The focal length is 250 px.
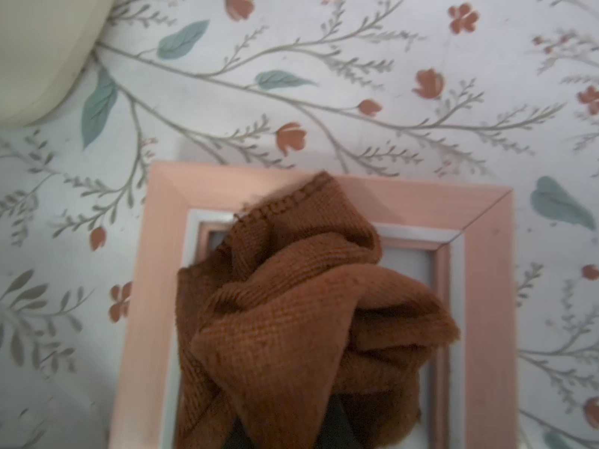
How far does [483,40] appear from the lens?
13.4 centimetres

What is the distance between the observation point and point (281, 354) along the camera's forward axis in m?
0.07

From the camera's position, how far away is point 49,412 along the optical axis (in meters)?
0.11

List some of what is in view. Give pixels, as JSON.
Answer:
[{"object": "cloth", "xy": [283, 330]}]

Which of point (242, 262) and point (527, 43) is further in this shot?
point (527, 43)

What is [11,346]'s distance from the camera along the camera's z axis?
0.11 metres

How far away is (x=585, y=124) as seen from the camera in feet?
0.43

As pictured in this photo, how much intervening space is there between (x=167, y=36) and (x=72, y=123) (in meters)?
0.07

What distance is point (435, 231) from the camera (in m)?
0.11

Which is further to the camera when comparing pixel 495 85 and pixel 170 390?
pixel 495 85

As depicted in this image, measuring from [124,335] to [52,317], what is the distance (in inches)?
1.40

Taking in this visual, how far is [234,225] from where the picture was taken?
109mm

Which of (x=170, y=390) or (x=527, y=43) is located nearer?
(x=170, y=390)

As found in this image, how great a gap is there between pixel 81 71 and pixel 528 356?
0.828 feet

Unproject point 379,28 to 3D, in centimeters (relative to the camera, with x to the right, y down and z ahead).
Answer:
(4.2, -9.7, 13.3)

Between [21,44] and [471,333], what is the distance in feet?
0.70

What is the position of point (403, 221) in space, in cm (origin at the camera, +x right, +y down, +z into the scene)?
(4.5, -0.1, 11.2)

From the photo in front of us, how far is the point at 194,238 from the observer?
115 millimetres
